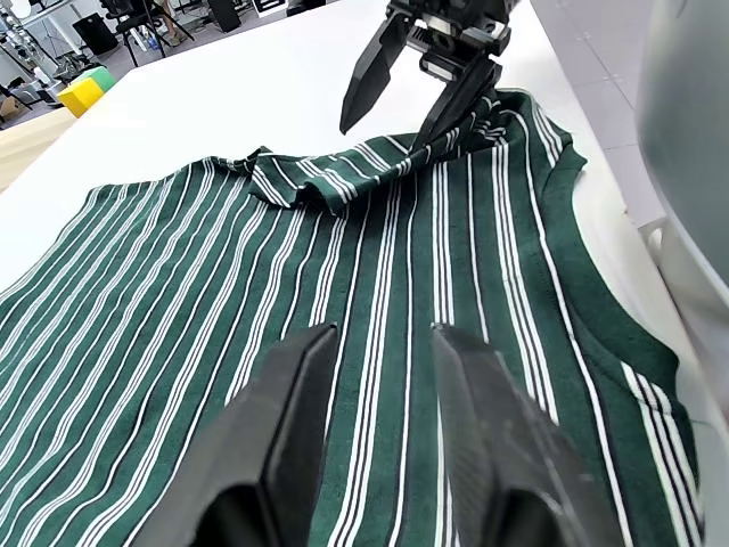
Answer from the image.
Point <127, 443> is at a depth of 0.196 metres.
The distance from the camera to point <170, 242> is 0.307 metres.
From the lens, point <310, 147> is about 0.345 metres away.
